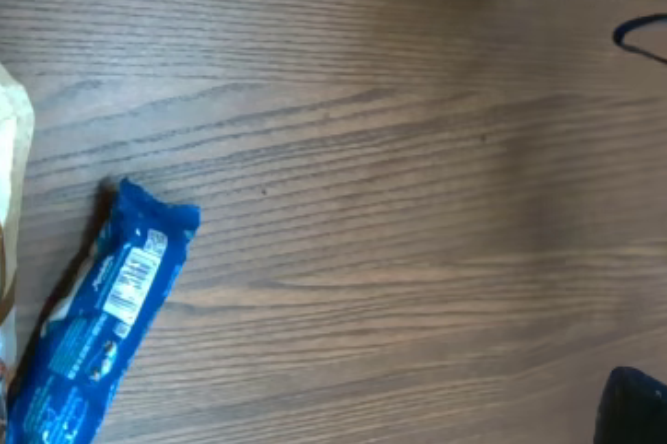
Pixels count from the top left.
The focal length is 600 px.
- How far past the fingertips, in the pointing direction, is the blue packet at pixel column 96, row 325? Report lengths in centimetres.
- 16.2 centimetres
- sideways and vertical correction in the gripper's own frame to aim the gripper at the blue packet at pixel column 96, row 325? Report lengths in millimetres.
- 85 millimetres to the left; 116 millimetres down
